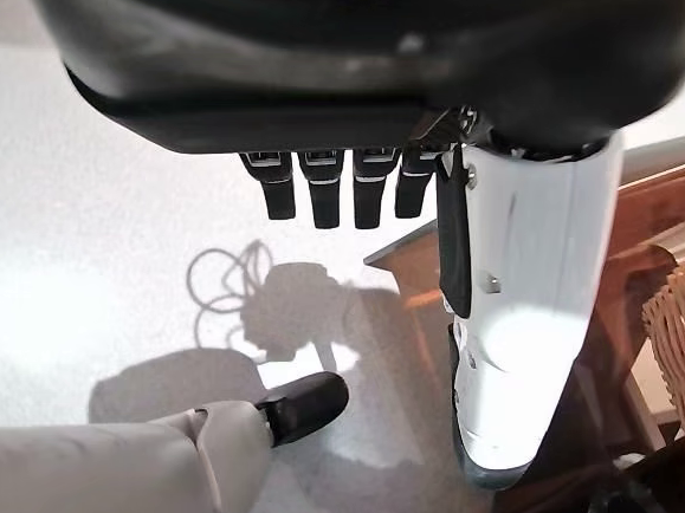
(1) is the surface at <134, 420> closer than 33 cm to the camera
Solution: No
(2) is the surface at <605, 439> closer than 85 cm to the camera
Solution: Yes
(3) is the surface at <44, 245> closer than 30 cm to the camera
Solution: No
(4) is the surface at <330, 248> closer than 20 cm to the camera
Solution: No
(5) is the surface at <83, 190> closer than 100 cm to the camera
Solution: Yes
(6) is the surface at <57, 384> closer than 20 cm to the camera
Solution: No
